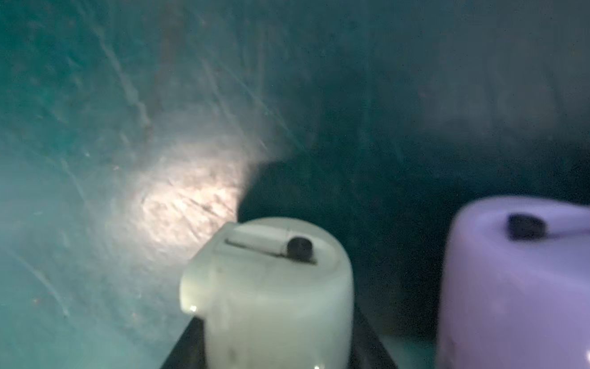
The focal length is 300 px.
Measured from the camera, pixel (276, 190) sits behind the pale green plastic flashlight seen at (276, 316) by 22 mm.
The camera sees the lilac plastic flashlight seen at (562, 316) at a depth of 60 mm.
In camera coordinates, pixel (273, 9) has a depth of 71 mm.
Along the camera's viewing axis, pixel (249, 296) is 68 mm out.
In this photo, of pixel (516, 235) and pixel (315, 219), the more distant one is pixel (315, 219).
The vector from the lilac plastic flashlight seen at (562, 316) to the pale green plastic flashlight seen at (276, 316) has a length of 52 mm.
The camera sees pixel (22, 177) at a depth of 95 mm.
